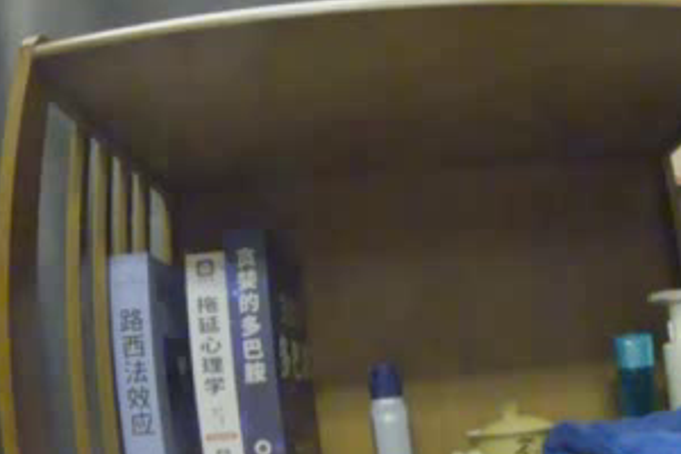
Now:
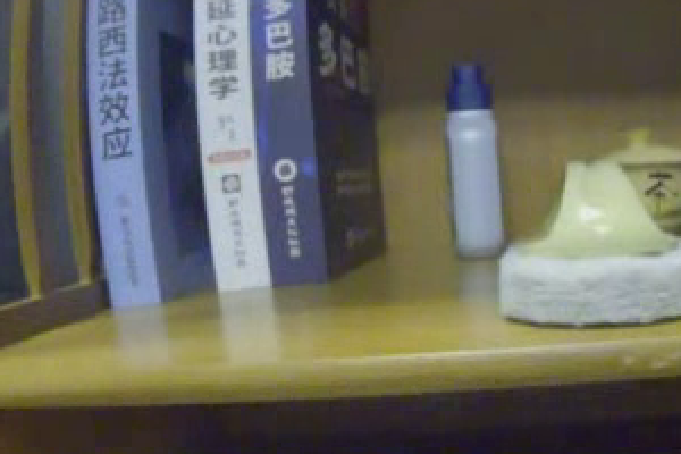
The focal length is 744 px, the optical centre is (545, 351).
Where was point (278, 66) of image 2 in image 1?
[253, 373]
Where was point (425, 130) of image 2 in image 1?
[354, 408]
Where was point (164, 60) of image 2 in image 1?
[168, 357]
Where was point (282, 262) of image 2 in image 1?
out of view
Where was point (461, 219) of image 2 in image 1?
out of view
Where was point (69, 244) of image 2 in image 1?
out of view
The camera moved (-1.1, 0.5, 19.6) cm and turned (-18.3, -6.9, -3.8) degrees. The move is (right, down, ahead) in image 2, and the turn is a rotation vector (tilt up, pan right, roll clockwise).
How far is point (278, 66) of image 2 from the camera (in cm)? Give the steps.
Match in image 1: (253, 373)
Lens distortion: too large to triangulate
Depth ≈ 36.7 cm
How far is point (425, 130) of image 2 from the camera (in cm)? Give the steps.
Match in image 1: (354, 408)
Lens distortion: too large to triangulate
Depth ≈ 54.2 cm
